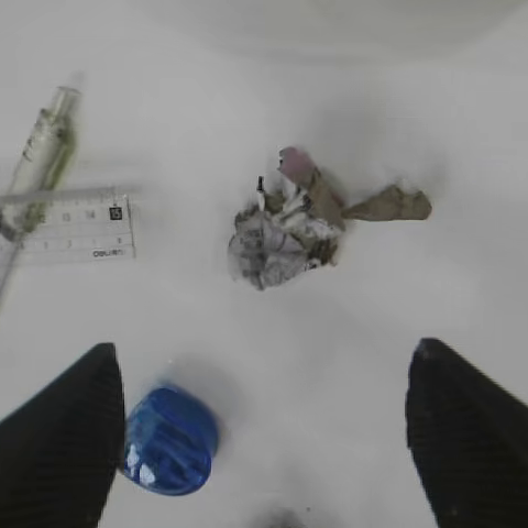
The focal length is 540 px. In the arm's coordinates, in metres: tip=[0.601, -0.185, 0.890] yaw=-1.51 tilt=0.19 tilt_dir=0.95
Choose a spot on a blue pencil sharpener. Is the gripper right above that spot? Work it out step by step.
Blue pencil sharpener: pixel (171, 428)
Going straight down, the gripper lands at: (291, 242)
Offset right in the image: about -0.047 m
Offset up in the image: about -0.077 m
Image right, in the arm's axes = (cos(yaw), sin(yaw)) = (cos(-1.51), sin(-1.51)) = (0.061, -0.998)
Image up, in the arm's axes = (-sin(yaw), cos(yaw)) = (0.998, 0.061)
Move = offset right * image right + offset up * image up = -0.047 * (0.061, -0.998) + (-0.077) * (0.998, 0.061) = (-0.080, 0.042) m
Goal = tip + move = (0.601, -0.185) + (-0.080, 0.042) = (0.521, -0.143) m
Distance to move = sqrt((-0.080)^2 + 0.042^2) = 0.090 m
Lined up (within 0.02 m)? 0.090 >= 0.02, so no
